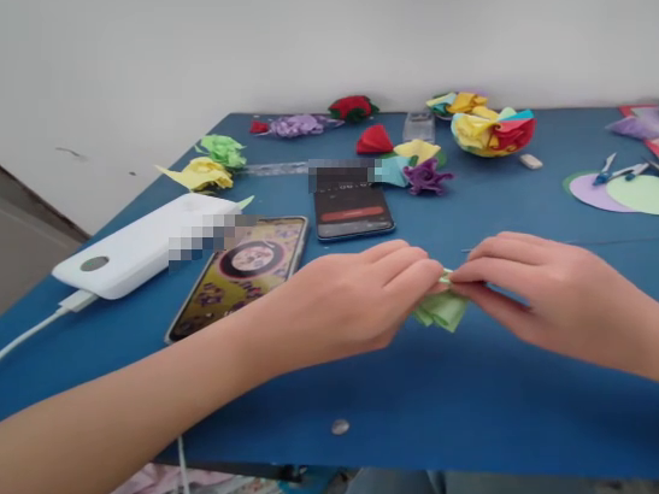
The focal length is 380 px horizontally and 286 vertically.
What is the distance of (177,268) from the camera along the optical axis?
0.370 m

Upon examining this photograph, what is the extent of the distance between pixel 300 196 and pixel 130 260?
0.575 ft

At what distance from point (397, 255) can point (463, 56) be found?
23.30 inches

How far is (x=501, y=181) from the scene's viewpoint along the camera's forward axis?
0.403 m

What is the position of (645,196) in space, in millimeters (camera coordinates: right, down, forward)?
(329, -69, 334)

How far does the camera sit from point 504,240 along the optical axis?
0.204 m

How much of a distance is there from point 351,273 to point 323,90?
56.5cm

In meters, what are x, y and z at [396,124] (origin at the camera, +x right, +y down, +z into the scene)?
(0.103, -0.252, 0.563)

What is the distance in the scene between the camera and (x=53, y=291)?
38.1 cm

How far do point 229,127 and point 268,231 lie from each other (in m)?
0.362

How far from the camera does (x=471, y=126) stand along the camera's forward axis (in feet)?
1.302

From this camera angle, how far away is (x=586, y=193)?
35.6cm

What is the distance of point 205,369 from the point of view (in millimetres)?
218

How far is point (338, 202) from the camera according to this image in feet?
1.315

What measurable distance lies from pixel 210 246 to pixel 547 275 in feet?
0.979

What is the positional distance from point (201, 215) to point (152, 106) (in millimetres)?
473

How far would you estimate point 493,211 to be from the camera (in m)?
0.364

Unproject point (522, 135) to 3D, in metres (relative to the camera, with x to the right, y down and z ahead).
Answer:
(0.219, -0.169, 0.388)
